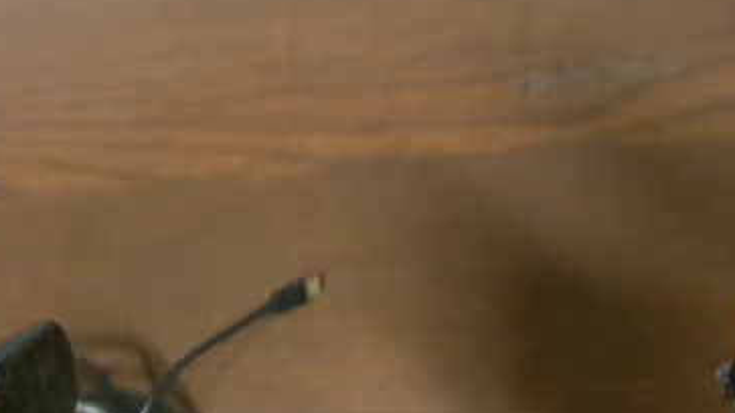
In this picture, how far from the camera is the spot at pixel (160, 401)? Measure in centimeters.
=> 28.1 cm
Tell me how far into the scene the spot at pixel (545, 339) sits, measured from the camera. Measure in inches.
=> 10.5 in
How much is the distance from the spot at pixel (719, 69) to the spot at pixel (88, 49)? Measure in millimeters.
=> 365 mm
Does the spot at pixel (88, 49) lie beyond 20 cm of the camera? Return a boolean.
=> True
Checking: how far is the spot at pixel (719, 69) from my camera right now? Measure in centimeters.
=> 31.0 cm
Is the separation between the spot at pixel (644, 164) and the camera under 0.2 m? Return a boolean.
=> False
